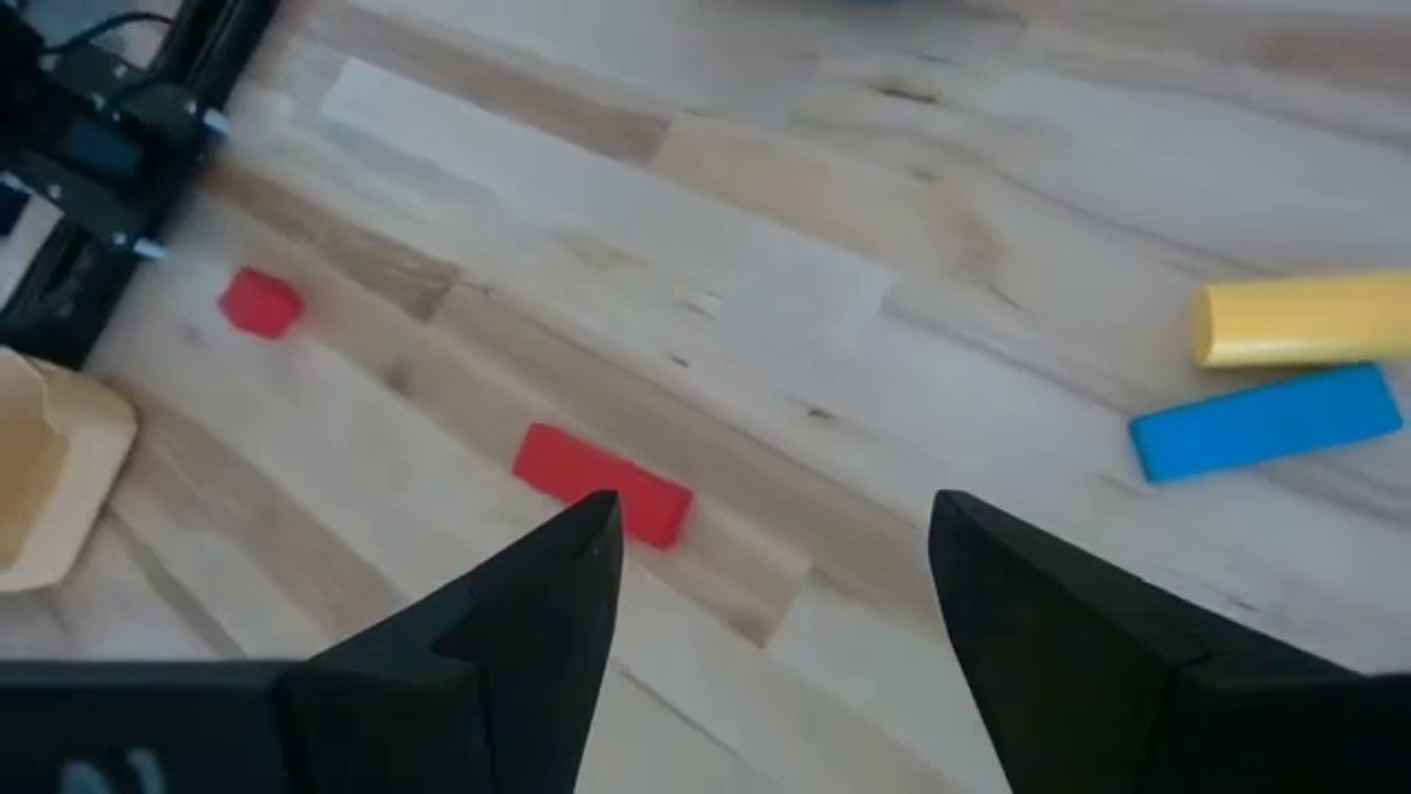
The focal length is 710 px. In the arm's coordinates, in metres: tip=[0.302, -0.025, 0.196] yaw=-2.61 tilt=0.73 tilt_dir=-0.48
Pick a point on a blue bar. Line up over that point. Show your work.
Blue bar: at (1266, 420)
Spot straight below the gripper: (953, 558)
Gap right in the image ~ 0.110 m
Gap up in the image ~ 0.047 m
Image right, in the arm's axes = (cos(yaw), sin(yaw)) = (cos(-2.61), sin(-2.61)) = (-0.862, -0.507)
Image up, in the arm's axes = (-sin(yaw), cos(yaw)) = (0.507, -0.862)
Move = gap right * image right + gap up * image up = 0.110 * (-0.862, -0.507) + 0.047 * (0.507, -0.862) = (-0.071, -0.096) m
Target = tip + move = (0.302, -0.025) + (-0.071, -0.096) = (0.231, -0.121) m
Length of the move = sqrt((-0.071)**2 + (-0.096)**2) = 0.119 m
Lined up already (within 0.02 m)? 0.119 >= 0.02, so no
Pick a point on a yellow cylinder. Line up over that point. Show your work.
Yellow cylinder: at (1301, 320)
Spot straight below the gripper: (953, 558)
Gap right in the image ~ 0.122 m
Gap up in the image ~ 0.078 m
Image right, in the arm's axes = (cos(yaw), sin(yaw)) = (cos(-2.61), sin(-2.61)) = (-0.862, -0.507)
Image up, in the arm's axes = (-sin(yaw), cos(yaw)) = (0.507, -0.862)
Move = gap right * image right + gap up * image up = 0.122 * (-0.862, -0.507) + 0.078 * (0.507, -0.862) = (-0.066, -0.129) m
Target = tip + move = (0.302, -0.025) + (-0.066, -0.129) = (0.236, -0.154) m
Length of the move = sqrt((-0.066)**2 + (-0.129)**2) = 0.145 m
Lined up already (within 0.02 m)? 0.145 >= 0.02, so no
